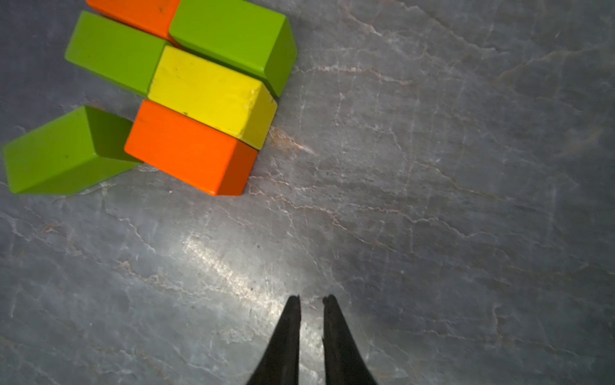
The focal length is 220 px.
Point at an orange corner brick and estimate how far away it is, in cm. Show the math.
Location: (189, 150)
Endpoints: (178, 178), (203, 124)
Apparent size = sqrt((203 - 178)^2 + (178 - 124)^2) = 60 px
True size: about 2.9 cm
Depth = focal length * true size / apparent size = 220 * 2.9 / 60 = 10.6 cm
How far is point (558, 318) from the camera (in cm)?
11.2
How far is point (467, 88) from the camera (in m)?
0.12
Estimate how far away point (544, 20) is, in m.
0.12
